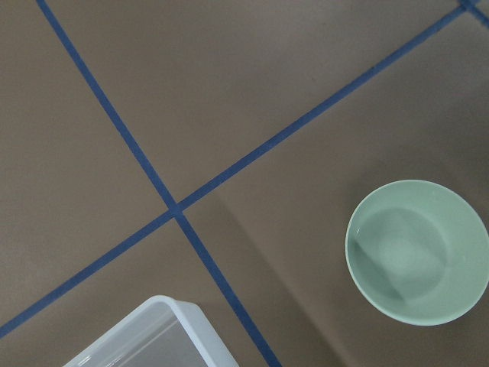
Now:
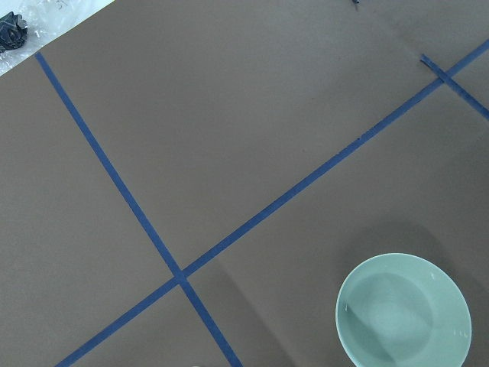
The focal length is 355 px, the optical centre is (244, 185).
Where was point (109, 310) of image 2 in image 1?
[97, 243]
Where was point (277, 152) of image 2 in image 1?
[284, 81]
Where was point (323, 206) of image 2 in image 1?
[332, 138]
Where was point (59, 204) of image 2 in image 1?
[43, 132]
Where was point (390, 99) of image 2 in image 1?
[408, 27]
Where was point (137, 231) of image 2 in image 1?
[129, 161]
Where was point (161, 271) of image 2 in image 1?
[155, 204]
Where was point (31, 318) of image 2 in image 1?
[12, 251]
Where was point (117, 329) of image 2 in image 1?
[105, 264]
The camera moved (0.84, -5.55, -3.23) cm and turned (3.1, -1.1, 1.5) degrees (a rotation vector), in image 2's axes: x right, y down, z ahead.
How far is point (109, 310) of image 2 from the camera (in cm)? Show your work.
Same point in image 1: (97, 243)
Lens distortion: small
Corrected for the turn = (97, 243) rotated by (-3.1, 1.1, -1.5) degrees = (105, 266)
Disparity in y = 266 - 310 = -44 px
Pixels from centre = 266 - 185 = 81 px
Depth = (focal length · move down - pixels from centre · move ahead) / disparity = (355 · (-5.55) - 81 · (-3.23)) / (-44) = (-1970.25 - (-261.63)) / (-44) = -1708.62 / (-44) = 38.8 cm
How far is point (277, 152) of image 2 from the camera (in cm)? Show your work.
Same point in image 1: (284, 81)
Lens distortion: small
Corrected for the turn = (284, 81) rotated by (-3.1, 1.1, -1.5) degrees = (288, 100)
Disparity in y = 100 - 152 = -52 px
Pixels from centre = 100 - 185 = -85 px
Depth = (focal length · move down - pixels from centre · move ahead) / disparity = (355 · (-5.55) - (-85) · (-3.23)) / (-52) = (-1970.25 - 274.55) / (-52) = -2244.8 / (-52) = 43.2 cm
